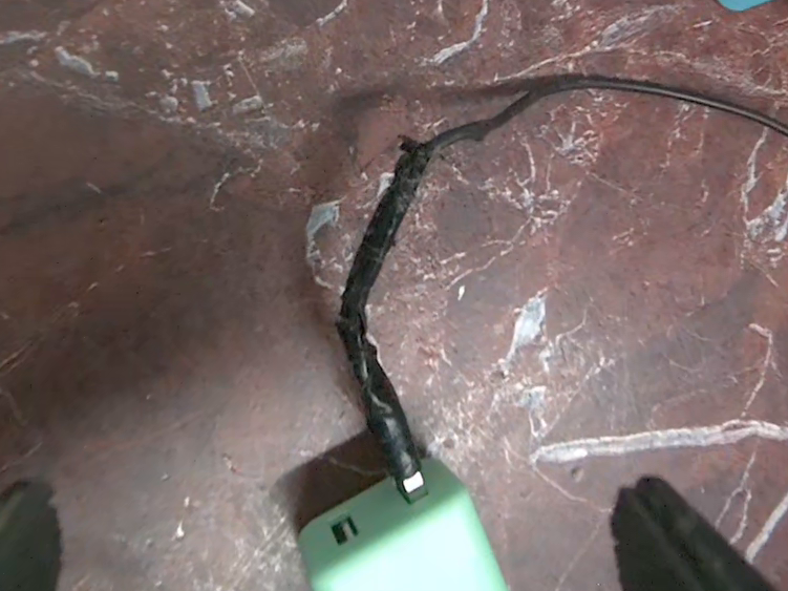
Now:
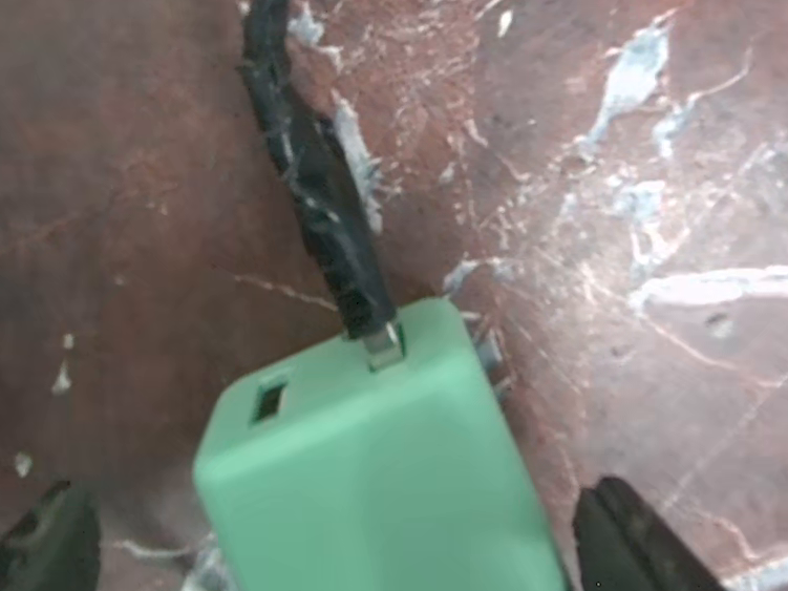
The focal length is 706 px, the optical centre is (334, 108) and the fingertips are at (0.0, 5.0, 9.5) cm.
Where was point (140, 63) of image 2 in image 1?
[252, 312]
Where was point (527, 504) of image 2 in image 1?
[499, 583]
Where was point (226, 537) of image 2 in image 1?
out of view
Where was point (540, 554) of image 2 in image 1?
out of view
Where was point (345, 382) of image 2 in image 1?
[392, 512]
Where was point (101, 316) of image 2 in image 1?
[211, 483]
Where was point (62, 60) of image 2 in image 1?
[203, 309]
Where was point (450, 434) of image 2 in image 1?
[457, 542]
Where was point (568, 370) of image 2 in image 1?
[497, 506]
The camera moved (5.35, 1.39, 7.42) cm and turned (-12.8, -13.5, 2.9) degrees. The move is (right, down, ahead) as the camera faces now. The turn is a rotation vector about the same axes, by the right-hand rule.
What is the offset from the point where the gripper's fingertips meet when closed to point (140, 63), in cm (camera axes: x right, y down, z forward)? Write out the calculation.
Same point in image 1: (252, 312)
Lens distortion: small
Corrected for the turn = (252, 312) rotated by (12.8, 13.5, -2.9) degrees = (426, 148)
Parallax in x = 426 - 140 = 286 px
Pixels from centre = 426 - 334 = 92 px
Depth = (focal length * move right - pixels from centre * move ahead) / parallax = (706 * 5.35 - 92 * 7.42) / 286 = (3777.1 - 682.64) / 286 = 3094.46 / 286 = 10.8 cm
Right of the camera = (x - centre x) * depth / focal length = (140 - 334) * 10.8 / 706 = -3.0 cm
Down from the camera = (y - centre y) * depth / focal length = (63 - 108) * 10.8 / 706 = -0.7 cm
From the fingertips = (right, down, depth) - fingertips = (-3.0, -0.7, 10.8) - (0.0, 5.0, 9.5) = (-3.0, -5.7, 1.3) cm
Would the fingertips close on that exact spot? no
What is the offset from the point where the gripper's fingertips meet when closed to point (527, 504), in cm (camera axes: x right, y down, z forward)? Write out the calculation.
Same point in image 1: (499, 583)
Lens distortion: small
Corrected for the turn = (499, 583) rotated by (12.8, 13.5, -2.9) degrees = (677, 397)
Parallax in x = 677 - 527 = 150 px
Pixels from centre = 677 - 334 = 343 px
Depth = (focal length * move right - pixels from centre * move ahead) / parallax = (706 * 5.35 - 343 * 7.42) / 150 = (3777.1 - 2545.06) / 150 = 1232.04 / 150 = 8.2 cm
Right of the camera: about 2.2 cm
Down from the camera: about 4.3 cm
From the fingertips = (right, down, depth) - fingertips = (2.2, 4.3, 8.2) - (0.0, 5.0, 9.5) = (2.2, -0.7, -1.3) cm
Would the fingertips close on that exact spot? maybe
